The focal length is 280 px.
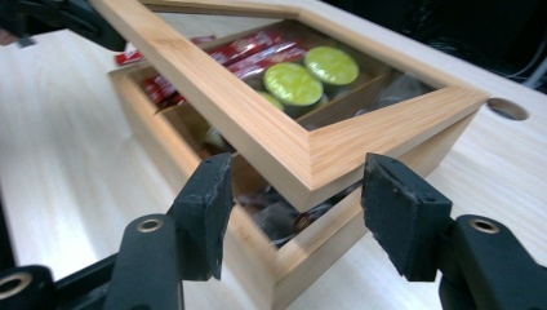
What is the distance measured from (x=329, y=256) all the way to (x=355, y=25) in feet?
1.60

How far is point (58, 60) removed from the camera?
0.39m

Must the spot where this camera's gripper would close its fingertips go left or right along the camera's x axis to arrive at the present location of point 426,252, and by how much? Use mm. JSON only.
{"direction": "right", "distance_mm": 30}

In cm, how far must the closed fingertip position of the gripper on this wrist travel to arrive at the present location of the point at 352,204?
6.5

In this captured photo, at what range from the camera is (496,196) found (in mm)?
266

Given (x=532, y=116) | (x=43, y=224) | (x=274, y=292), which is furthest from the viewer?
(x=532, y=116)

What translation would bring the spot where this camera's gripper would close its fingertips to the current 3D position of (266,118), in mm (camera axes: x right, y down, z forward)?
(-12, -22, 9)

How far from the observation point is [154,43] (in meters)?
0.17

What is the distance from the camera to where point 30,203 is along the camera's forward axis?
234 mm

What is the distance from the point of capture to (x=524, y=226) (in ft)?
0.80

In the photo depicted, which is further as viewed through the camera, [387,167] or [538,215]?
[538,215]

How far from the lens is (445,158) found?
11.74 inches

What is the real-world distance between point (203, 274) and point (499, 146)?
0.37m

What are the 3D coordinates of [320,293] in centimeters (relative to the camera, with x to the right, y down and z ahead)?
(3.4, 9.8, 19.8)

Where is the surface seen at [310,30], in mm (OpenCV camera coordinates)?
(44, -147, 330)

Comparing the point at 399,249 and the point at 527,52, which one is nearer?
the point at 399,249

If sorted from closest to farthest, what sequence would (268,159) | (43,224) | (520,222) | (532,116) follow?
(268,159), (43,224), (520,222), (532,116)

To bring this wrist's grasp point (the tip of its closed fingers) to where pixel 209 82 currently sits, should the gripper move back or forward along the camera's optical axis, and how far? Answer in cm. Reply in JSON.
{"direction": "forward", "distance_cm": 3.4}

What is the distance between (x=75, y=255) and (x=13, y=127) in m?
0.19

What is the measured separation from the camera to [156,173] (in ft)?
0.86

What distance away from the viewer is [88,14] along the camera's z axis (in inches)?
7.63

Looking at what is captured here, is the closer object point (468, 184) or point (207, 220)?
point (207, 220)

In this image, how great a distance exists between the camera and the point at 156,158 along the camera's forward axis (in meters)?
0.24

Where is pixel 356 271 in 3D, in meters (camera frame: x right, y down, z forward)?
(0.063, 0.088, 0.210)

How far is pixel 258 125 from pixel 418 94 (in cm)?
19.0

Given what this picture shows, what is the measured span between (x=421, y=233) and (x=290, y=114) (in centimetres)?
17.8
